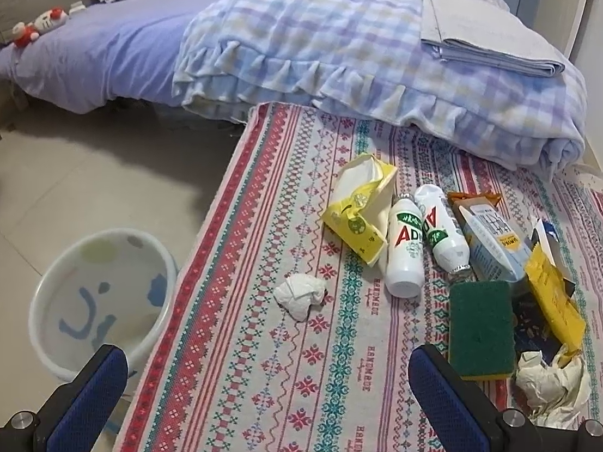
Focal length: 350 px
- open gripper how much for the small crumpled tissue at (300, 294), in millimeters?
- 42 mm.
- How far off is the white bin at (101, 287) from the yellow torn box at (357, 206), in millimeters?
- 344 mm.
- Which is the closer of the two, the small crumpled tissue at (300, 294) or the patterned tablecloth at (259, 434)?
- The patterned tablecloth.
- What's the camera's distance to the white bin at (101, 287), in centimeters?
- 43.2 cm.
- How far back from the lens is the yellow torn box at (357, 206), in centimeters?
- 32.1 cm.
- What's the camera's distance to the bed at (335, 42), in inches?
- 17.1 in.
